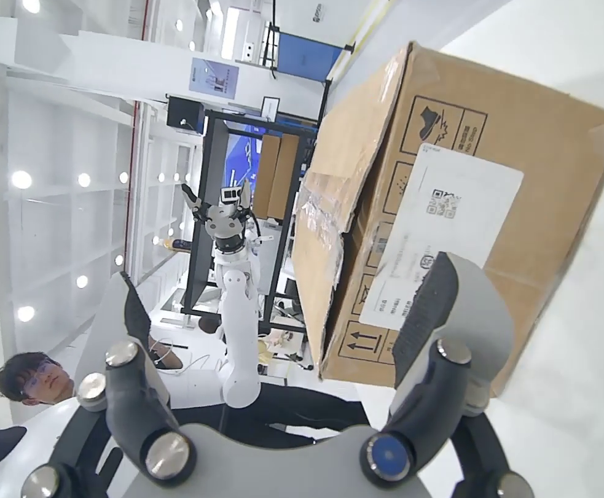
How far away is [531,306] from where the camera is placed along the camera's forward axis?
9.04 inches

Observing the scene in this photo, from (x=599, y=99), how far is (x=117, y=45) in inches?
216.24

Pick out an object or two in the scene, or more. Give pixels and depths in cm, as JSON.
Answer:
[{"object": "box", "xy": [459, 120], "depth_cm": 18.2}, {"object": "white label", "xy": [459, 206], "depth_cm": 20.0}]

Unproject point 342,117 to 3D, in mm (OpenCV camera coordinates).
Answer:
(42, -135, 311)

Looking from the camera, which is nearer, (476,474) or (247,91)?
(476,474)

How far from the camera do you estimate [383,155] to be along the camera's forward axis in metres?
0.188

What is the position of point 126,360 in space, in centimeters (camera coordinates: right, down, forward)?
(-4.3, 2.8, 7.3)

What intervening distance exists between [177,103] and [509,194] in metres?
5.206

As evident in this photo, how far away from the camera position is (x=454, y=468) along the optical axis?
0.992 feet

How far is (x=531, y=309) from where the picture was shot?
23.0cm

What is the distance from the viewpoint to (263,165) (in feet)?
3.554

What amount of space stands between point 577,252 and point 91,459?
0.295 meters

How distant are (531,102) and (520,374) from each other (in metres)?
0.207

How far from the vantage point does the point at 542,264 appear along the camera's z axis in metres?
0.219

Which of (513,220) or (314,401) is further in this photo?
(314,401)

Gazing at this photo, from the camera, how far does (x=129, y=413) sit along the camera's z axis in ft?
0.207

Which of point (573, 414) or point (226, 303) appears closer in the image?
point (573, 414)

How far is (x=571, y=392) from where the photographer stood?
20.3 cm
